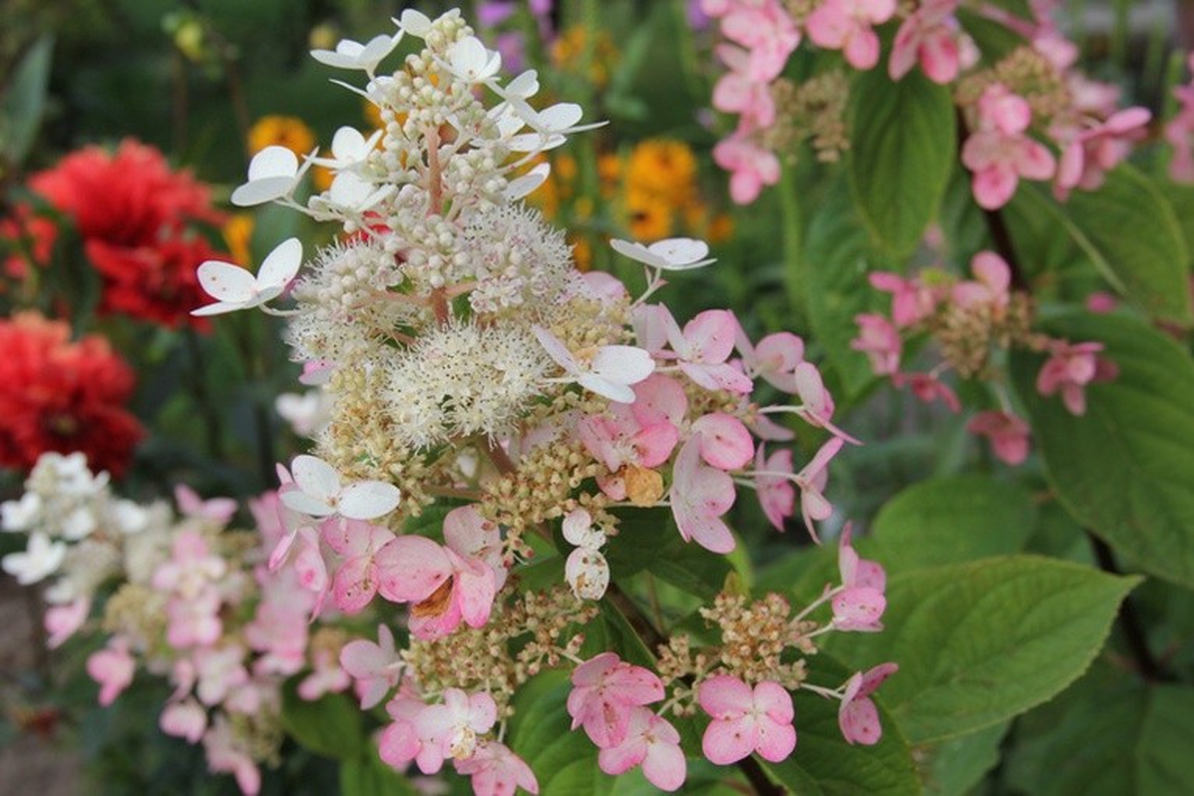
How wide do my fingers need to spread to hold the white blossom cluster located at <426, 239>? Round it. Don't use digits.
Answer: Eight centimetres
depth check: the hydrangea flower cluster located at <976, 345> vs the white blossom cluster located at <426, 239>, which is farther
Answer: The hydrangea flower cluster
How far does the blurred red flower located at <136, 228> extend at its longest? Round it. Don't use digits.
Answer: Nine centimetres
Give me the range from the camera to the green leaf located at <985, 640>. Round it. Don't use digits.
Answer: Fifty-three centimetres
